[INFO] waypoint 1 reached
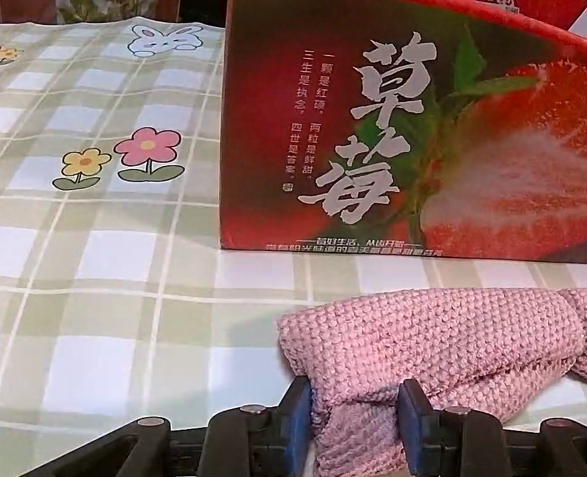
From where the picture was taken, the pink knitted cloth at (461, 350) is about 16.2 cm away.
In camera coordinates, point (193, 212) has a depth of 23.7 cm.
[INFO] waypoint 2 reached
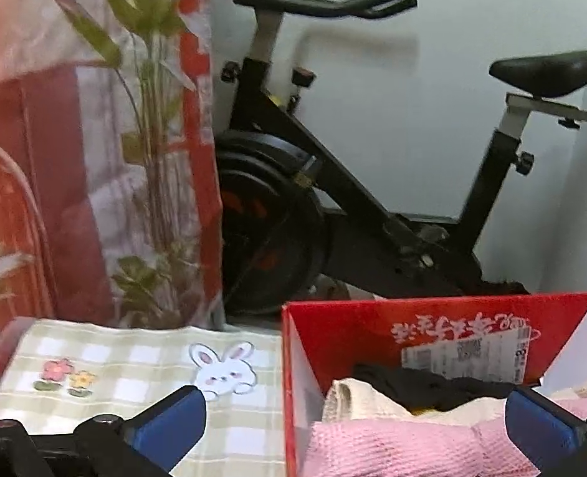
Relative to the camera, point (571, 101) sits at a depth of 108.0 cm.
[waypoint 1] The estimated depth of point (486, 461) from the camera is 7.4 cm.
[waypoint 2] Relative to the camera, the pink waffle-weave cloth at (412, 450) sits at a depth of 26.6 cm.
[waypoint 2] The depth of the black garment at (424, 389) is 37.3 cm.
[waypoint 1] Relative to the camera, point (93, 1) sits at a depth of 67.2 cm.
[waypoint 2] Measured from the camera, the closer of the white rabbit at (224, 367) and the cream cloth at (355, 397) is the cream cloth.
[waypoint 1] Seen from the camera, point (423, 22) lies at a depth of 14.6 cm.
